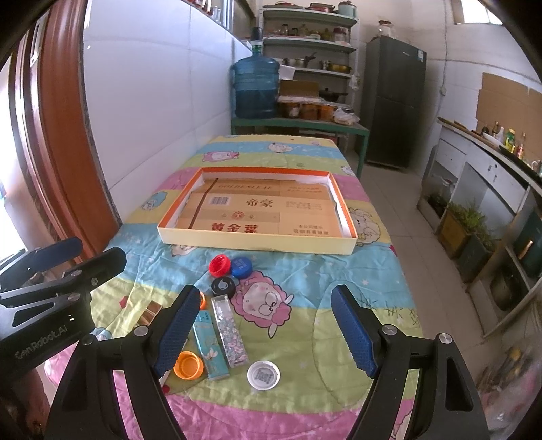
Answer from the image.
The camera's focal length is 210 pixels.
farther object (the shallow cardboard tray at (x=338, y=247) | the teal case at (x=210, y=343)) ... the shallow cardboard tray
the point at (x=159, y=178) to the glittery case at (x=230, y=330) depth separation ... 279 millimetres
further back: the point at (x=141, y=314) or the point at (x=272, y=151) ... the point at (x=272, y=151)
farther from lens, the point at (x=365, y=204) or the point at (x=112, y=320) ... the point at (x=365, y=204)
